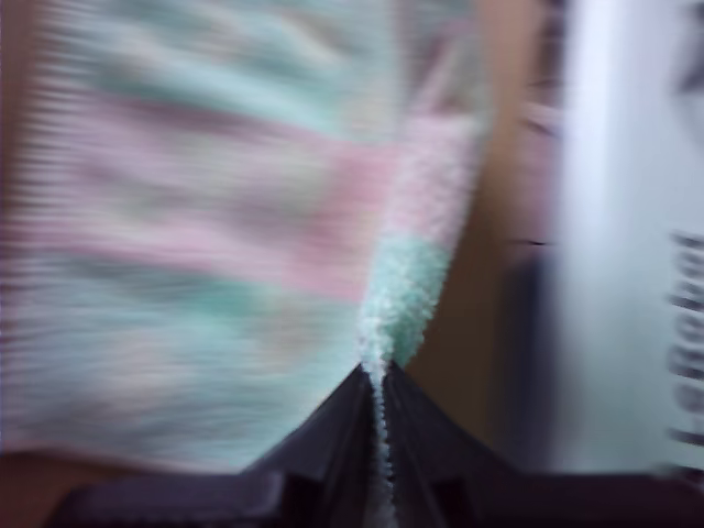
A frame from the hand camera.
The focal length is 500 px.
**Camera-to-towel seen at (220, 220) range? Reply in plain English.**
0.226 meters from the camera.

**From where this photo was taken, how far away is the surface at (680, 81)? Reply in plain English.**
It's about 0.314 meters away.

**Let me know the depth of the surface at (215, 436). Reply in plain English.**
I'd say 0.206 meters.

